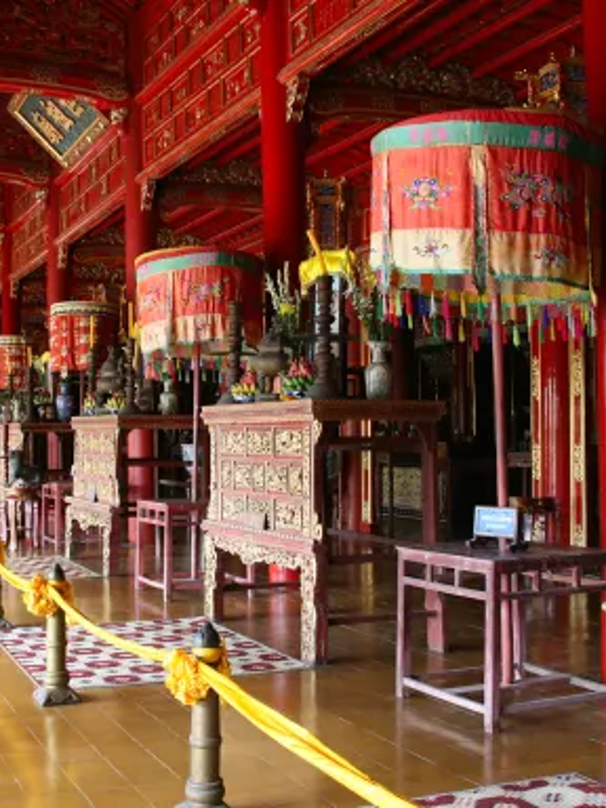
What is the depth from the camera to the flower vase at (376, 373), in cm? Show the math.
Edge pixels: (376, 340), (378, 399)
Physical size parallel to the image plane ≈ 30.3 cm
Apparent size = √((378 - 376)² + (399 - 340)²) = 59 px
Focal length ≈ 1020 px
Distance from the camera = focal length · physical size / apparent size = 1020 · 30.3 / 59 = 523.8 cm
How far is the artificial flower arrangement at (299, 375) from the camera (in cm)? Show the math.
Edge pixels: (298, 357), (298, 398)
Physical size parallel to the image plane ≈ 21.2 cm
Apparent size = 398 - 357 = 41 px
Distance from the camera = focal length · physical size / apparent size = 1020 · 21.2 / 41 = 527.4 cm
